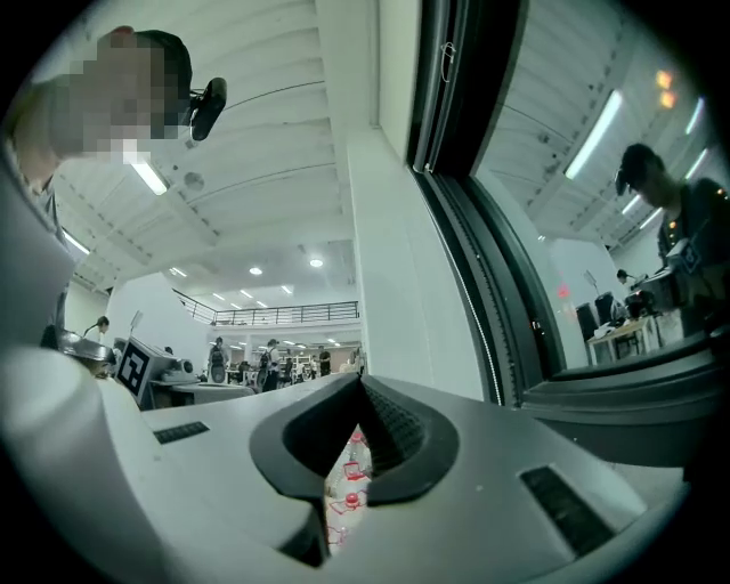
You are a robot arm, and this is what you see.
How far is the spot at pixel <326, 163> from where the picture was taken? Measure in cm. No need to be exact.
=> 131 centimeters
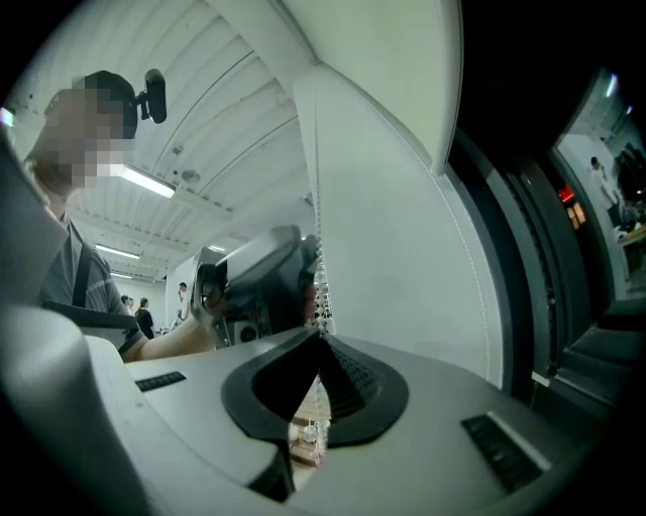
How far is the spot at pixel <365, 311> from where the picture was taken? Measure in cm. No need to be exact.
=> 21 centimeters
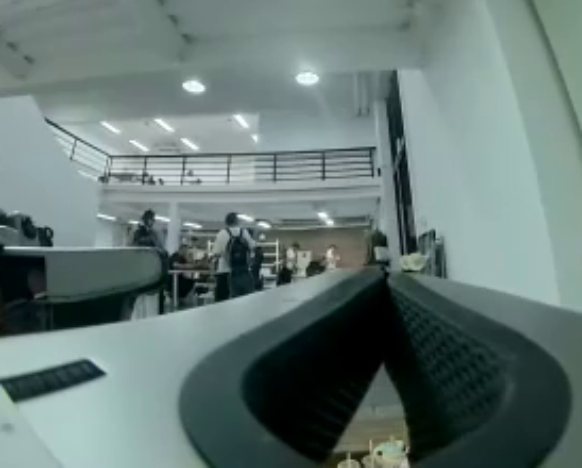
How far is the spot at pixel <294, 181> from where the picture was taken? Measure in cm. No need to be exact.
=> 398 centimeters
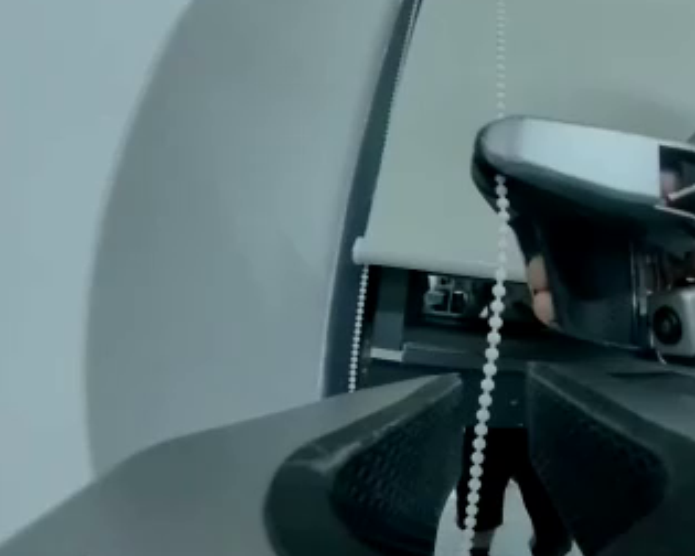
How far is the spot at pixel <623, 404> from where the picture was taken? Measure in cm. No need to be exact.
=> 6 centimeters
